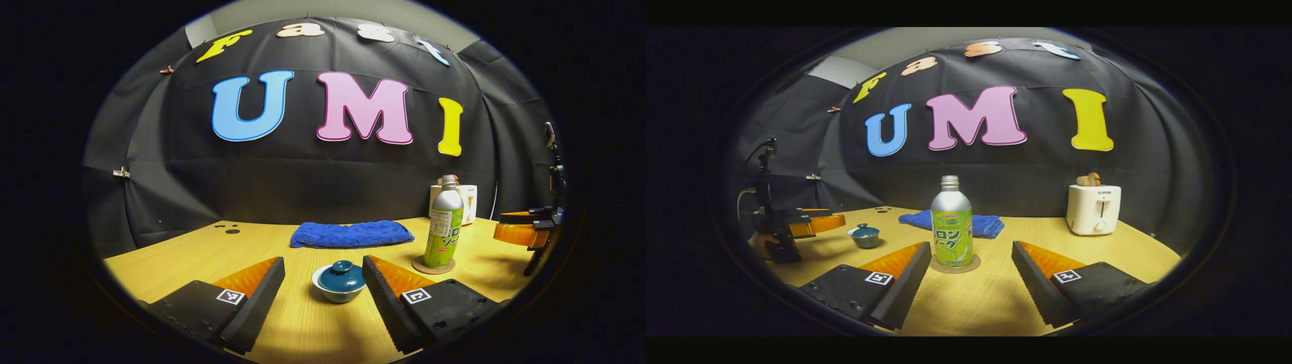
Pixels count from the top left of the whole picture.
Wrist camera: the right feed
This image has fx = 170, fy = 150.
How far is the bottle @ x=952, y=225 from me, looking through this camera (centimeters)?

24.6

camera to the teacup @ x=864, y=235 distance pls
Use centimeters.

30.0

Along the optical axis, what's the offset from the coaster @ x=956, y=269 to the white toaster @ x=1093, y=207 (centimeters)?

6.7

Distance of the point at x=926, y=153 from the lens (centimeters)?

64.6

